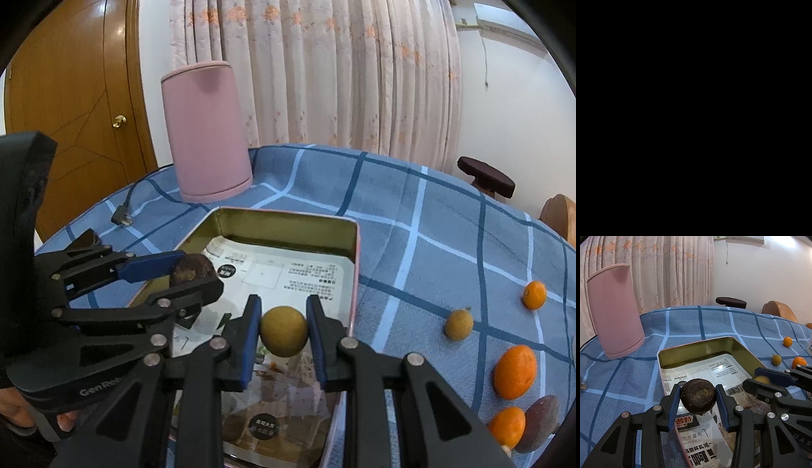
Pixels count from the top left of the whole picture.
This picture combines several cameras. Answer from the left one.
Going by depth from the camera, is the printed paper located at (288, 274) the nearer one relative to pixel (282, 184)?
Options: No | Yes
Yes
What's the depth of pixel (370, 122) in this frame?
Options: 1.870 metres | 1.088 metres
1.088 metres
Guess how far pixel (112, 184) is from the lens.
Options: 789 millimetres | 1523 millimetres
789 millimetres
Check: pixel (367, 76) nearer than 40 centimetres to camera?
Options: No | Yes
No
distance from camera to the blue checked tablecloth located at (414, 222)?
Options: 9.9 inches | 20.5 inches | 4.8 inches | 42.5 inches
9.9 inches
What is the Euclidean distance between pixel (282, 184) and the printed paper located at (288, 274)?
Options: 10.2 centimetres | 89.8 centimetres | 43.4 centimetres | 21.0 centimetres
21.0 centimetres
